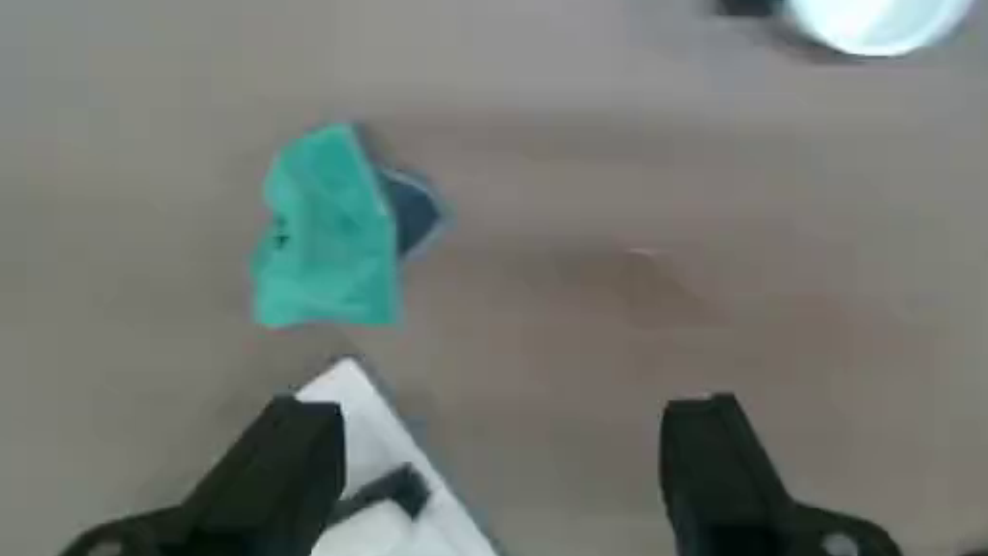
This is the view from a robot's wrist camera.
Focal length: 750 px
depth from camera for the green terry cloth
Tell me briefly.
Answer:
Its depth is about 51.4 cm.
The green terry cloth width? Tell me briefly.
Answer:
8.8 cm
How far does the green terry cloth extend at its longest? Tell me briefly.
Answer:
I make the green terry cloth about 13.6 cm.
